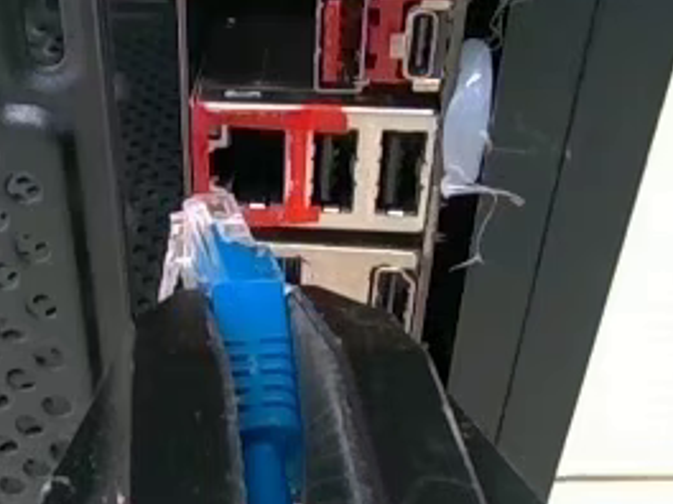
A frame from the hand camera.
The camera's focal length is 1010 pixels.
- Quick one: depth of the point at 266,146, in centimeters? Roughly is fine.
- 14 cm.
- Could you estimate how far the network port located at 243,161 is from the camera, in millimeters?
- 140 mm.
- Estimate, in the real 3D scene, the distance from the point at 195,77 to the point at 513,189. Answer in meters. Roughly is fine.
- 0.05 m.
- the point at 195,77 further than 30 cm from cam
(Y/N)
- N.
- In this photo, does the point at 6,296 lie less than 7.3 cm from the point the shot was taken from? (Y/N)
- N.
